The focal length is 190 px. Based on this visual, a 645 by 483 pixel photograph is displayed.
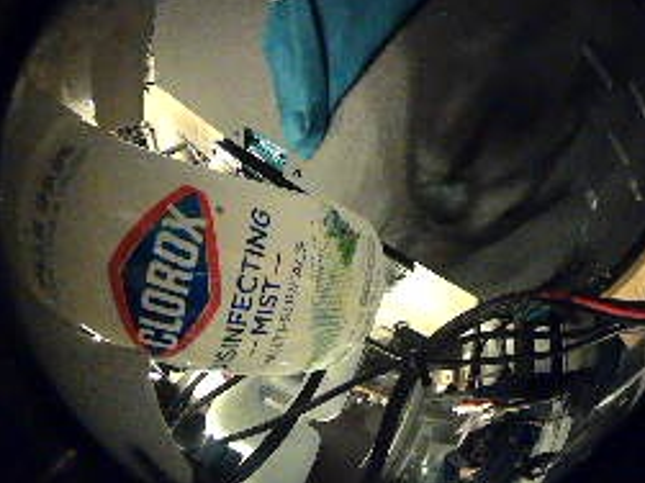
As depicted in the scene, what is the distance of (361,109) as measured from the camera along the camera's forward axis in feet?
0.513

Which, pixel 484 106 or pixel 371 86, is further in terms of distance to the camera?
pixel 371 86

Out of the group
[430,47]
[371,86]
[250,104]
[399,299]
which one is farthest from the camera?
[399,299]

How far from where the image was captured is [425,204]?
18.8 cm

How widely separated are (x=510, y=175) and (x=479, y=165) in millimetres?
34

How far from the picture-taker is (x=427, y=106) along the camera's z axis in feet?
0.405

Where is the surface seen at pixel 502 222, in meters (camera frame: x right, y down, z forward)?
(0.188, -0.009, 0.151)

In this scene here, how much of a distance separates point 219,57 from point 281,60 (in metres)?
0.149

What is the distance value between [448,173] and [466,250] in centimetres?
10.4

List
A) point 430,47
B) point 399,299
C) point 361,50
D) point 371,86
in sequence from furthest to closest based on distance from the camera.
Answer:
point 399,299, point 371,86, point 361,50, point 430,47

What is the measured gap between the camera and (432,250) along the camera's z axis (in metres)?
0.223

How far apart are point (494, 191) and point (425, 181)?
0.238 ft

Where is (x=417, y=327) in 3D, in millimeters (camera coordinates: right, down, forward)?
(978, 981, 1908)

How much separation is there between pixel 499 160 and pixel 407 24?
0.489 ft

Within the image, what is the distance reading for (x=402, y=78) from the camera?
0.118 m

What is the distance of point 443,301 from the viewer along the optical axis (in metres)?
1.453

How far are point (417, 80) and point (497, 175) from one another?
0.117 metres

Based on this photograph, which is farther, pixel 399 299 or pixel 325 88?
pixel 399 299

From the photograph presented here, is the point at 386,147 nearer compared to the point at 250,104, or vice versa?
the point at 386,147

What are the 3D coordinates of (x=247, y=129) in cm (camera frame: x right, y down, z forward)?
(-12.3, -16.7, 26.1)

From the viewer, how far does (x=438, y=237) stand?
0.676 ft

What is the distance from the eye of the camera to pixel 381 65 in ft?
0.387

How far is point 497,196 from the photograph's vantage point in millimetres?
138
